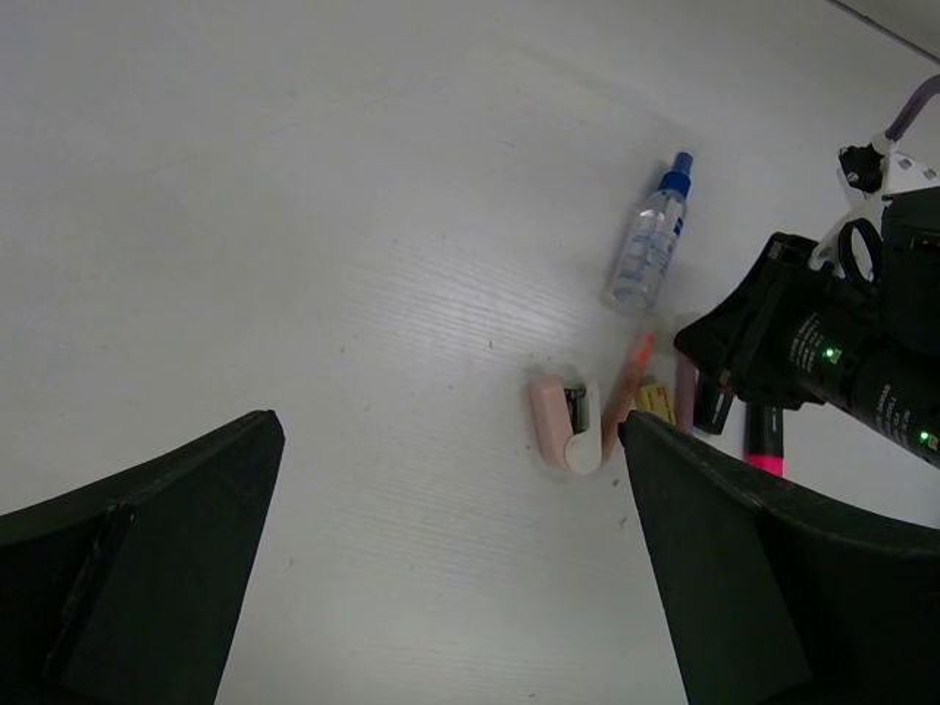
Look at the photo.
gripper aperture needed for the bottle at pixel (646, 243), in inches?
1.5 in.

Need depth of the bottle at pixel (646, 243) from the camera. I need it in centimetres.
40.7 cm.

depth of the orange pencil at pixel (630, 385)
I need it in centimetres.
41.0 cm.

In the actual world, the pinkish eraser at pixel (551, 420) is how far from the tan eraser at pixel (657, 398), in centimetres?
9.1 cm.

